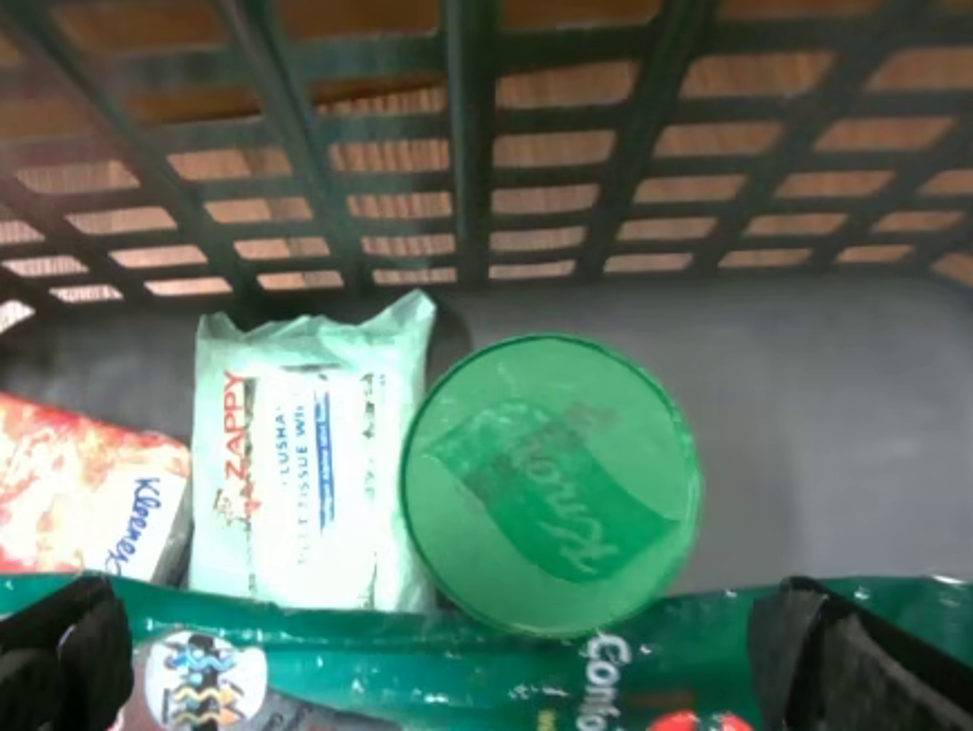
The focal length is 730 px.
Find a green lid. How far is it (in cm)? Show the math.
Pixel: (550, 480)
Endpoints: (402, 486), (700, 486)
Span in pixels = 700 − 402 = 298 px
Physical span ≈ 6.3 cm
Distance from the camera = focal length × physical span ÷ span in pixels = 730 × 6.3 ÷ 298 = 15.4 cm
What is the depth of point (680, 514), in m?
0.15
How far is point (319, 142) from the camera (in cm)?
15.4
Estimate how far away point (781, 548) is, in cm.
23.5
